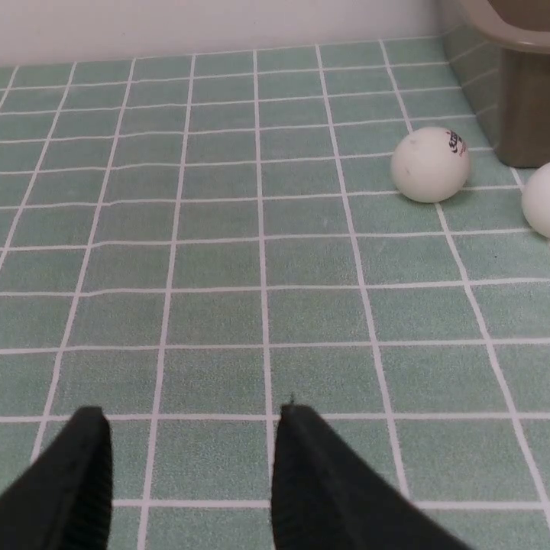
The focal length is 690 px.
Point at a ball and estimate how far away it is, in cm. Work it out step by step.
Position in the image: (430, 164)
Opposite edges: (430, 127), (430, 203)
Size in pixels = 203 - 127 = 76 px
Physical size ~ 4.0 cm
Depth = focal length * physical size / size in pixels = 690 * 4.0 / 76 = 36.3 cm
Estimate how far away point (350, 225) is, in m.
0.379
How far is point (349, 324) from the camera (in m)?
0.325
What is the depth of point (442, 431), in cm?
27.9
